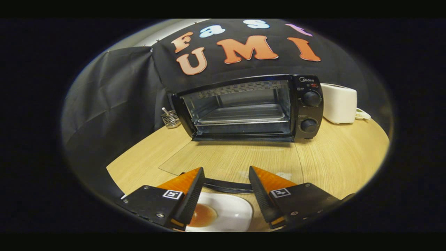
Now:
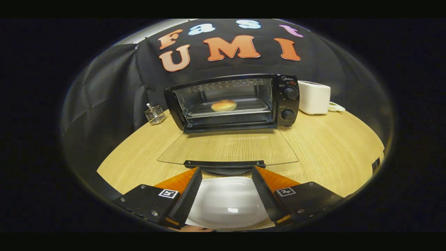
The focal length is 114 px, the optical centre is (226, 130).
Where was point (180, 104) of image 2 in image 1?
[189, 110]
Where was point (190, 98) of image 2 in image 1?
[204, 103]
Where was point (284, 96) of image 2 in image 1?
[304, 102]
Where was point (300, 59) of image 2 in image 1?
[320, 59]
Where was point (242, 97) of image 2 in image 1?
[260, 103]
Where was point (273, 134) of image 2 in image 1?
[289, 147]
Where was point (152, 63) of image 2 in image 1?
[170, 66]
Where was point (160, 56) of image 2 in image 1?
[177, 59]
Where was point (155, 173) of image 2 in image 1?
[155, 178]
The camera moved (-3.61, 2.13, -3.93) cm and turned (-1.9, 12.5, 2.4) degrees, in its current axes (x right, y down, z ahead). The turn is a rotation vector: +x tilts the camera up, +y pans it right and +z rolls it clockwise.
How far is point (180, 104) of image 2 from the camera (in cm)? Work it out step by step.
Match in image 1: (189, 110)
Lens distortion: too large to triangulate
Depth by eye ≈ 32.1 cm
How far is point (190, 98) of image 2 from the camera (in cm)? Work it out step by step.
Match in image 1: (204, 103)
Lens distortion: too large to triangulate
Depth by eye ≈ 37.3 cm
